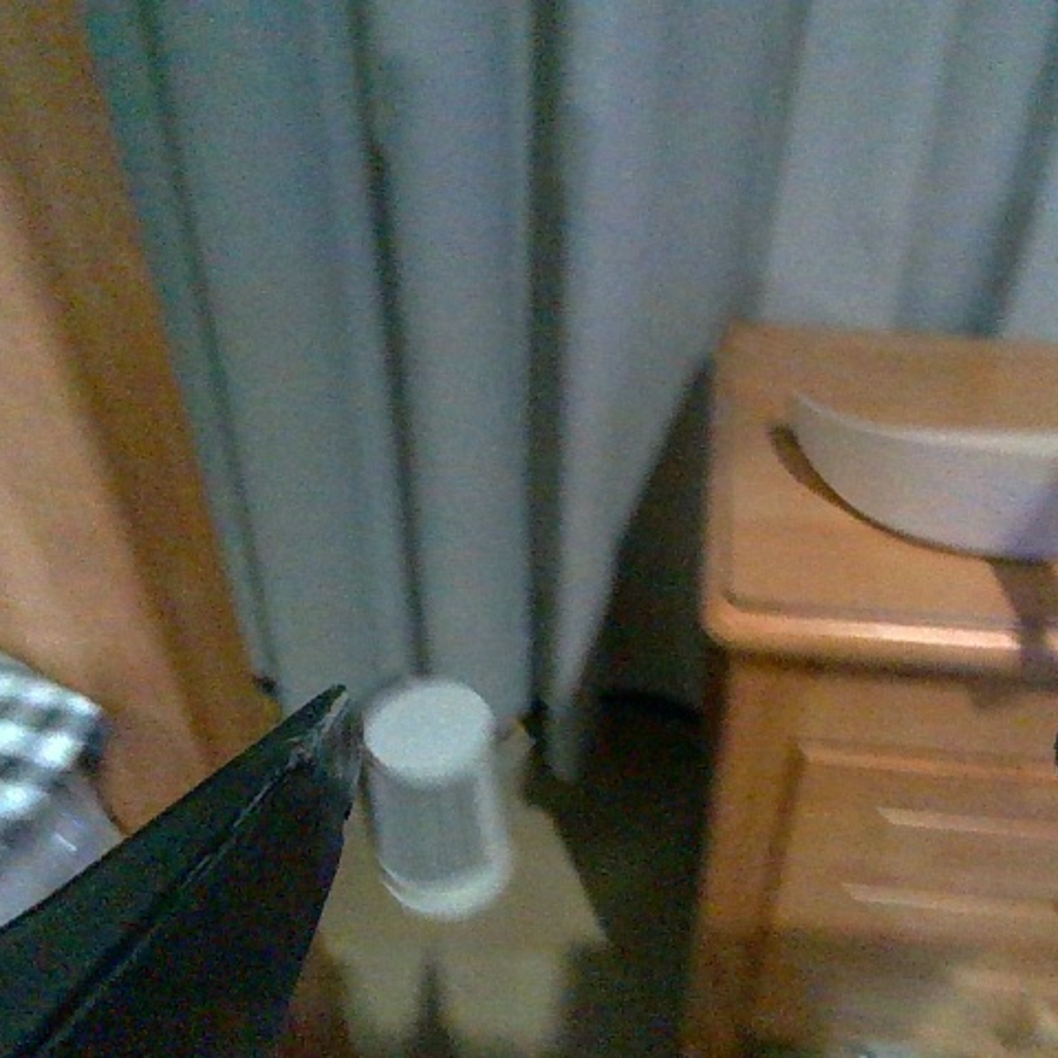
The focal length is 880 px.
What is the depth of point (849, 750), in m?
0.438
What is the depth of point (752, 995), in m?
0.555
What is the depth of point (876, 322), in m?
0.704
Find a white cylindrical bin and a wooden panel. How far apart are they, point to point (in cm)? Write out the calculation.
White cylindrical bin: at (437, 796), depth: about 76.3 cm
Wooden panel: at (60, 441), depth: about 29.7 cm
Difference in the image plane: about 25.7 cm
Depth difference = 76.3 - 29.7 = 46.6 cm
Straight-line distance = sqrt(difference in the image plane^2 + depth difference^2) = sqrt(25.7^2 + 46.6^2) = 53.2 cm
